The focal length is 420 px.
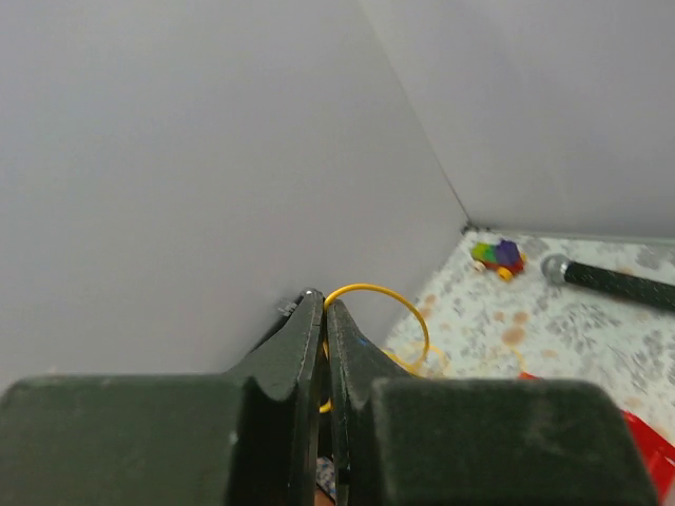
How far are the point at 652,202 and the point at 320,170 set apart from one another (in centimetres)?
57.0

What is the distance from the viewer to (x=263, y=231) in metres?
0.704

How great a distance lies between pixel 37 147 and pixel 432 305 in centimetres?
73.0

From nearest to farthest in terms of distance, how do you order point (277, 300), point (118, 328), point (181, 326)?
point (118, 328) < point (181, 326) < point (277, 300)

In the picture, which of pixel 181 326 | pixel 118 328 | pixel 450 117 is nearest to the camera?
pixel 118 328

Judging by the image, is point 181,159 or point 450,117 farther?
point 450,117

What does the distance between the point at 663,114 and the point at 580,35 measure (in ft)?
0.543

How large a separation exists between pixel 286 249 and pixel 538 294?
0.464 metres

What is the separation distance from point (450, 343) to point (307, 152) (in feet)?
1.450

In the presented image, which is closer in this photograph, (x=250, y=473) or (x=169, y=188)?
(x=250, y=473)

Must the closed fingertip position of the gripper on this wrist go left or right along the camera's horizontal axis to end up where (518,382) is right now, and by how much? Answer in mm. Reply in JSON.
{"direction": "right", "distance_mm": 17}

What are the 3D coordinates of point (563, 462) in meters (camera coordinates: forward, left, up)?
(0.030, -0.017, -0.015)

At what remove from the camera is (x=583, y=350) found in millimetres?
629

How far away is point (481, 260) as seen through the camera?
33.62 inches

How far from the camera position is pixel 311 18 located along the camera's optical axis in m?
0.706

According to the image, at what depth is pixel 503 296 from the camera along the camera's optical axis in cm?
78.8

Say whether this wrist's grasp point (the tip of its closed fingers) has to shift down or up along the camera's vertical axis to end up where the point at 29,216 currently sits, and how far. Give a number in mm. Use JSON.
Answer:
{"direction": "up", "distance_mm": 68}

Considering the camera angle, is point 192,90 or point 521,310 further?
point 521,310

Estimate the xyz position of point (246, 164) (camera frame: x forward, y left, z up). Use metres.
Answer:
(0.671, 0.135, 0.149)

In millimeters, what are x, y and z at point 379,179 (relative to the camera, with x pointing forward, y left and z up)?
(841, -101, 157)

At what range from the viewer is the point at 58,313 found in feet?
1.773

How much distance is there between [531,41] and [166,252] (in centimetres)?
64.3

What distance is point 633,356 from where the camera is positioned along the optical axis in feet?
1.910

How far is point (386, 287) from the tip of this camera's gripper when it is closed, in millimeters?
747

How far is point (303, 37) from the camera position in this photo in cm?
70.3

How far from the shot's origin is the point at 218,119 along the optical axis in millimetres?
635

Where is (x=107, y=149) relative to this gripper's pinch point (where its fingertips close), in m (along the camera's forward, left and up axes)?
(0.401, 0.297, 0.163)
